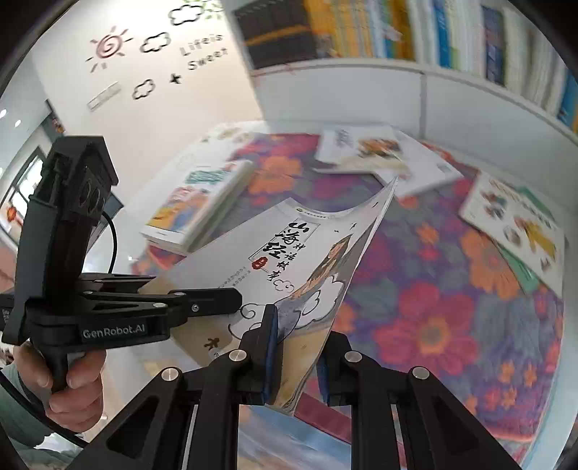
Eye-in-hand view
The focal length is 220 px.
Judging by depth only, is the surface at x=379, y=265 nearer to the viewer than the surface at x=206, y=212? -> Yes.
How far is it from the surface at x=410, y=262 over to the surface at x=166, y=112 (cm)? Reply in plain English. -> The estimated distance from the surface at x=166, y=112 to the surface at x=410, y=262 is 169.0 cm.
Guess how far the surface at x=370, y=307 is from the lens. (Unit: cm) Reply in plain English. -> The range from the camera to the surface at x=370, y=307 is 22.4 cm.
